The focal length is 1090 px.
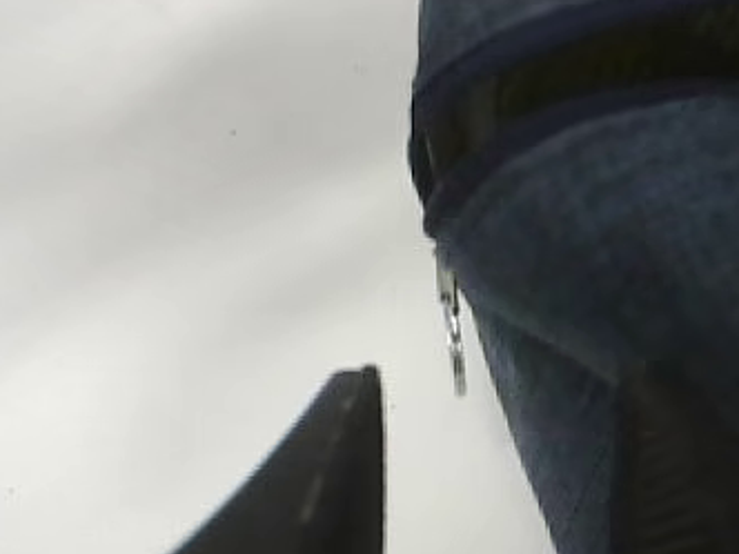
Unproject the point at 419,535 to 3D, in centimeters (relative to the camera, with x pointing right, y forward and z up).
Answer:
(1.3, 29.1, -6.7)

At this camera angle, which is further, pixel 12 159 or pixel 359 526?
pixel 12 159

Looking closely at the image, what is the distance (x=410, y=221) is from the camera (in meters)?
0.348

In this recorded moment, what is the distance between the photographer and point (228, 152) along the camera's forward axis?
1.232 ft

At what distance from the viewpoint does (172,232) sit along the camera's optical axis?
0.360m

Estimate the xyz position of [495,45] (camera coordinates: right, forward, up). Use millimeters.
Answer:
(21, 185, 40)

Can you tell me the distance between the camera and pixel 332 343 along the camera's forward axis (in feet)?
1.073

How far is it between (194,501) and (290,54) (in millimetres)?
169

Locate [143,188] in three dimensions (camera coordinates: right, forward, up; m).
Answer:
(-0.074, 0.372, 0.030)

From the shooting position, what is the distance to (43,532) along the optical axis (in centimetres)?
31.0

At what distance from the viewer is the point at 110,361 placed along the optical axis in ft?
1.103

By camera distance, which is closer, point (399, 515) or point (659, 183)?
point (659, 183)

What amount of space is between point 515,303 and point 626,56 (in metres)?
0.050

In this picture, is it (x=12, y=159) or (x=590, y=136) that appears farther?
(x=12, y=159)

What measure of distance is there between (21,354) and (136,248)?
0.151 ft

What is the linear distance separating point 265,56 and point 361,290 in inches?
4.36

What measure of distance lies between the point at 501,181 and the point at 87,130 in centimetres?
25.9

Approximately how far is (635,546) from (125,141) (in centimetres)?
30.8

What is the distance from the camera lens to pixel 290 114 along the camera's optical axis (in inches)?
15.01

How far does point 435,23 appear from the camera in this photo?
198mm

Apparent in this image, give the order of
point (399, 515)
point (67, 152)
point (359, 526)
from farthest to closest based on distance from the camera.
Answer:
point (67, 152) → point (399, 515) → point (359, 526)

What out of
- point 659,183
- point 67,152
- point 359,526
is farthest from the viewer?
point 67,152

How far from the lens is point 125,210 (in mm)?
368
